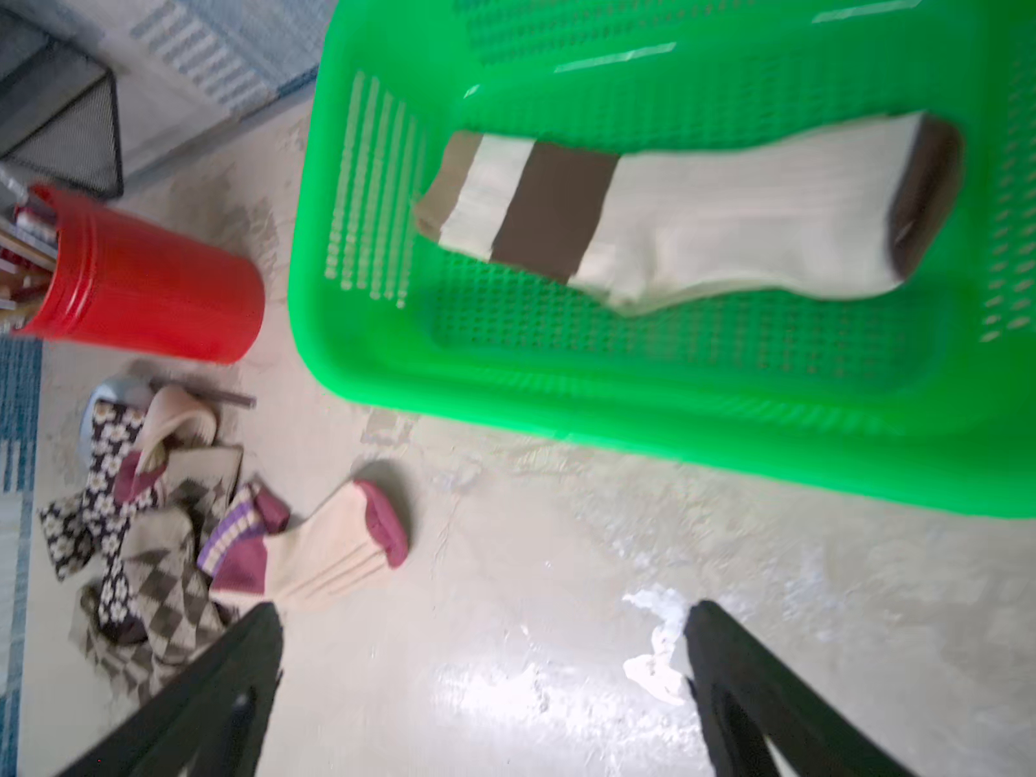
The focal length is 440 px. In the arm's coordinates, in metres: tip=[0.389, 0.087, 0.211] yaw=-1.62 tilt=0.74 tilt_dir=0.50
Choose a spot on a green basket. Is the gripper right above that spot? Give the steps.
Green basket: at (928, 395)
Where the gripper would land: (621, 520)
Gap right in the image ≈ 0.148 m
Gap up in the image ≈ 0.065 m
Image right, in the arm's axes = (cos(yaw), sin(yaw)) = (cos(-1.62), sin(-1.62)) = (-0.049, -0.999)
Image up, in the arm's axes = (-sin(yaw), cos(yaw)) = (0.999, -0.049)
Move = gap right × image right + gap up × image up = 0.148 × (-0.049, -0.999) + 0.065 × (0.999, -0.049) = (0.058, -0.151) m
Target = tip + move = (0.389, 0.087) + (0.058, -0.151) = (0.447, -0.064) m
Distance to move = √(0.058² + (-0.151)²) = 0.162 m
Lined up (within 0.02 m)? 0.162 ≥ 0.02, so no
